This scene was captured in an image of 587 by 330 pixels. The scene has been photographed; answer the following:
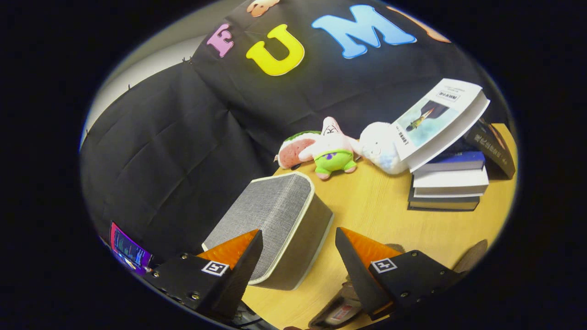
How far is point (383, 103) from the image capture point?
19.13 inches

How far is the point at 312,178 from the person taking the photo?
0.57 metres

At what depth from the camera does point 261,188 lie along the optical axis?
357mm

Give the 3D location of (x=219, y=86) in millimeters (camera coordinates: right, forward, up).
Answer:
(-599, 850, 730)

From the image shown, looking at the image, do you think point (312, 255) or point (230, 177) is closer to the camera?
point (312, 255)

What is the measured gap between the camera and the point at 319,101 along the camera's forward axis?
2.091 feet

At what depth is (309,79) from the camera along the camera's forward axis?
0.57 meters

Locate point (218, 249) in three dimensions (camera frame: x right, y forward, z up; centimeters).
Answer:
(-6.4, 9.2, -7.1)

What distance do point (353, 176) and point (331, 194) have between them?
0.314 feet

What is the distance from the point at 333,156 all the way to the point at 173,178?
938 mm

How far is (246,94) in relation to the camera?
0.81m

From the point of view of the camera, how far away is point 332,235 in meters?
0.32

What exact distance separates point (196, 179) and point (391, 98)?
3.840 feet

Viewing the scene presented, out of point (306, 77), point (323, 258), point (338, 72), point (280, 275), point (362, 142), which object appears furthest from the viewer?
point (306, 77)

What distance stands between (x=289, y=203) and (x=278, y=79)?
0.72 meters

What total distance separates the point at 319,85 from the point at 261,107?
415 millimetres

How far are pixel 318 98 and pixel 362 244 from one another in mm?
701

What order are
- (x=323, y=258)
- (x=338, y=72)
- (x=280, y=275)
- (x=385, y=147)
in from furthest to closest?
(x=338, y=72), (x=385, y=147), (x=323, y=258), (x=280, y=275)

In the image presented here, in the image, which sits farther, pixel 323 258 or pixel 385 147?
pixel 385 147

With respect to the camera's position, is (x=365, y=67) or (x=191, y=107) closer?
(x=365, y=67)

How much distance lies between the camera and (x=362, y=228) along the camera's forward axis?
290mm

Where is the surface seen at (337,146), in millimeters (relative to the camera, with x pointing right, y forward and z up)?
(121, 454, 88)

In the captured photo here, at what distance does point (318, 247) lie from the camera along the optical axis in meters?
0.31
